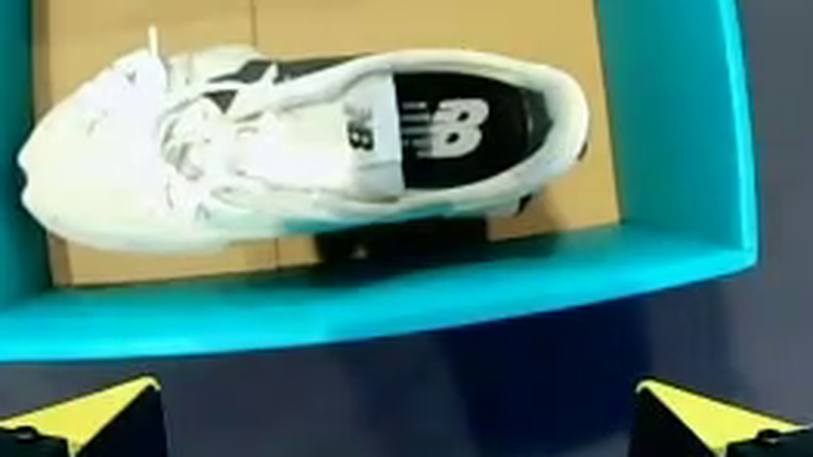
breadth of the shoe @ [217, 146]: 3.0 inches
